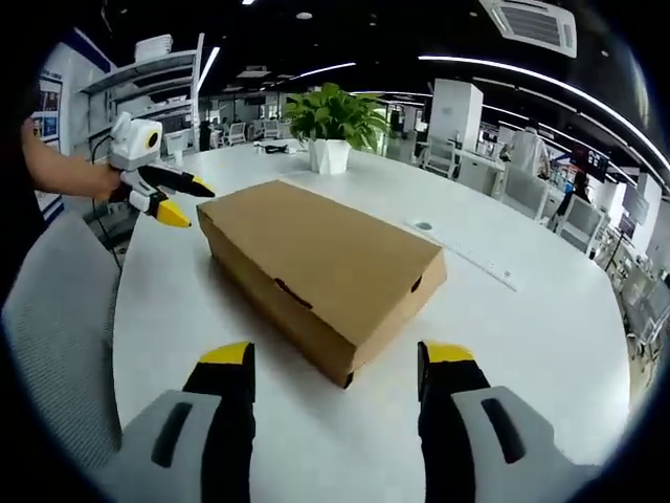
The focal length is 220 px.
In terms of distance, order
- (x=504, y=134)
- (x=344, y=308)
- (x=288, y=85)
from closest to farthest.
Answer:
(x=344, y=308) → (x=504, y=134) → (x=288, y=85)

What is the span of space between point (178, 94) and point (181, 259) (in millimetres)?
5484

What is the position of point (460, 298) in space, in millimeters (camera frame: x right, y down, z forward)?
(182, 72, 283)

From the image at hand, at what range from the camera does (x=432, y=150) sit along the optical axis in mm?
2904

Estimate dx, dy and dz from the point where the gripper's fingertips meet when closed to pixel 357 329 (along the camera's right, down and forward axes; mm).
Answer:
(2, -4, 6)

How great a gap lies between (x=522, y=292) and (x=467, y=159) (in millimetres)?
2921

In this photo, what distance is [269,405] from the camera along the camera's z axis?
157 millimetres

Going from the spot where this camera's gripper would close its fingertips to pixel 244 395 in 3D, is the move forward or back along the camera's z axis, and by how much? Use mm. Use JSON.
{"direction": "back", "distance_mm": 62}

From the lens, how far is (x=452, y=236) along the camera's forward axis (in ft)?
1.442

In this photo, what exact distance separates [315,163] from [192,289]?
628mm

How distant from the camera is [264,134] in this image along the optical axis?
516.8cm

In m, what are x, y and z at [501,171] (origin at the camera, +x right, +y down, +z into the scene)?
(2.229, -1.047, 2.228)

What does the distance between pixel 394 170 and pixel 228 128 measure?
5819 millimetres

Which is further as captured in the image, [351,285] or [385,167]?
[385,167]

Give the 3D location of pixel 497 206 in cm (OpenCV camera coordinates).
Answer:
(61.7, -16.1, 67.1)

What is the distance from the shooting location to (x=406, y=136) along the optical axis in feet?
18.295

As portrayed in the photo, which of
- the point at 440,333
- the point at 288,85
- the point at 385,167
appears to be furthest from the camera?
the point at 288,85

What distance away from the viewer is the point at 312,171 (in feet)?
2.585

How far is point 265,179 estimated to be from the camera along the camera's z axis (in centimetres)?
69.0

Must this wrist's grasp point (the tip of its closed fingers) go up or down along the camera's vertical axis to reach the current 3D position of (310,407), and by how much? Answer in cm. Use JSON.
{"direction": "down", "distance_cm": 8.6}

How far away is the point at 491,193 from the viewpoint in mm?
2707

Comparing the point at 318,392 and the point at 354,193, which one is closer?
the point at 318,392

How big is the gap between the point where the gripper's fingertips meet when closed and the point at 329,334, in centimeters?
2.1

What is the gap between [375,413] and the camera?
157mm

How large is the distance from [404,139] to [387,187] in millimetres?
5991

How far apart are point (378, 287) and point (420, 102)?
680.3cm

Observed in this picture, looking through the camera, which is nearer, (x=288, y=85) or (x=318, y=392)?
(x=318, y=392)
